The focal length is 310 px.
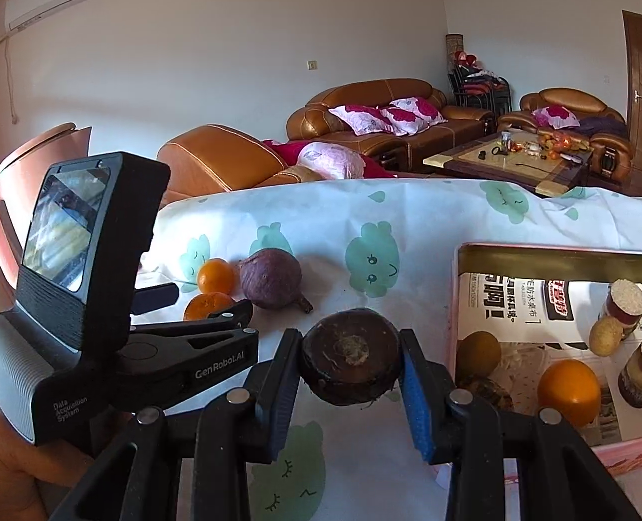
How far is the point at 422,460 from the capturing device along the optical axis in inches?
4.89

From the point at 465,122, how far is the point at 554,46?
1908 mm

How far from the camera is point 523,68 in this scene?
2.751 m

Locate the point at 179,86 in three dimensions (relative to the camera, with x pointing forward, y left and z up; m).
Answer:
(1.808, 1.059, 1.256)

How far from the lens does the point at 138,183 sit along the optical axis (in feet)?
0.321

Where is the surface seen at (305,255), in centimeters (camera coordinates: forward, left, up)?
(26.1, 1.3, 0.4)

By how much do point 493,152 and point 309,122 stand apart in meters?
1.427

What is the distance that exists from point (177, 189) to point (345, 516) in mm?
1563

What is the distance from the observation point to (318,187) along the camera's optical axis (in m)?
0.282

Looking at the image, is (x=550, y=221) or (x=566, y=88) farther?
(x=566, y=88)

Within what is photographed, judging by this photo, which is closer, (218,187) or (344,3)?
(218,187)

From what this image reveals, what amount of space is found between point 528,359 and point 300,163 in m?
1.280

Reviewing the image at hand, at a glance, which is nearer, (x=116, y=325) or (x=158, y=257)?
(x=116, y=325)

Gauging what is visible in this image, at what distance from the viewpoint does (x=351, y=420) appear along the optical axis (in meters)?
0.152

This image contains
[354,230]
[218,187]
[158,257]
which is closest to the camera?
[354,230]

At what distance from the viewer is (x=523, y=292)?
0.192 meters

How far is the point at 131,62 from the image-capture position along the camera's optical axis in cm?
150.0

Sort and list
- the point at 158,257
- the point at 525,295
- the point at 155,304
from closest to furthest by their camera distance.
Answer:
the point at 525,295
the point at 155,304
the point at 158,257

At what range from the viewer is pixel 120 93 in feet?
5.100

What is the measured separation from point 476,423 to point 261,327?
19.0 cm

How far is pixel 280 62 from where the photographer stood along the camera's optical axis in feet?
7.260

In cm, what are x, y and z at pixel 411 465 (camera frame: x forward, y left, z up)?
(12.4, -4.3, -10.3)

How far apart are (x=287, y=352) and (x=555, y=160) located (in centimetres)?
190.3
